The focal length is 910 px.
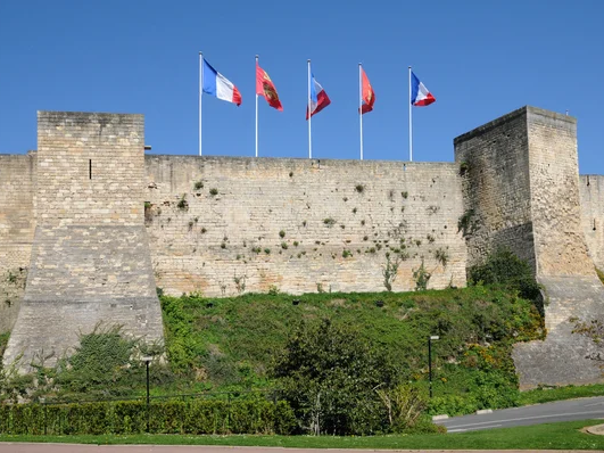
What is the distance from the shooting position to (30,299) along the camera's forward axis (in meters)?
25.9

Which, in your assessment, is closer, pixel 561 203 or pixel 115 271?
pixel 115 271

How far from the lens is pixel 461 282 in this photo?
33.9 metres

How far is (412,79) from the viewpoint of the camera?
115ft

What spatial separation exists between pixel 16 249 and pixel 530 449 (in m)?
18.3

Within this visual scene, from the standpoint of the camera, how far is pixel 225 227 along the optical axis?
31369 millimetres

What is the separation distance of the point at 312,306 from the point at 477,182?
326 inches

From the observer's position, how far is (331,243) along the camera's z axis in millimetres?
32583

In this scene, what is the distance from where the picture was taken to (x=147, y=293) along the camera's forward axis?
1060 inches

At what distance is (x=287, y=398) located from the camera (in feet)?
68.3

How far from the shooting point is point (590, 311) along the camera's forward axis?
31.0 m

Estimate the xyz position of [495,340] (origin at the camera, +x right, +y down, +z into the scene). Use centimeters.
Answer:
(635, 375, 2999)

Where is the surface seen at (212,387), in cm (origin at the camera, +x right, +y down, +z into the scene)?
(-250, 447, 2526)

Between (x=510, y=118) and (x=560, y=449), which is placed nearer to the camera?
(x=560, y=449)

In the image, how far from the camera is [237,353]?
89.8 ft

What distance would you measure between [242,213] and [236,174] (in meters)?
1.38

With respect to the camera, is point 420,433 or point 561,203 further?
point 561,203

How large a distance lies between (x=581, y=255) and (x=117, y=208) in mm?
16358

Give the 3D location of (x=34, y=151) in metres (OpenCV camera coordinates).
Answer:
(-8.74, -2.44, 29.65)

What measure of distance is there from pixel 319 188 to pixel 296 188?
87cm

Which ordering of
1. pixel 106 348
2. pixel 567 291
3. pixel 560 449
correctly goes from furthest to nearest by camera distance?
1. pixel 567 291
2. pixel 106 348
3. pixel 560 449

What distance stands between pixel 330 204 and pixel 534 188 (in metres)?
7.14

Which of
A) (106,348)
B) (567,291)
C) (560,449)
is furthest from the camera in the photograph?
(567,291)
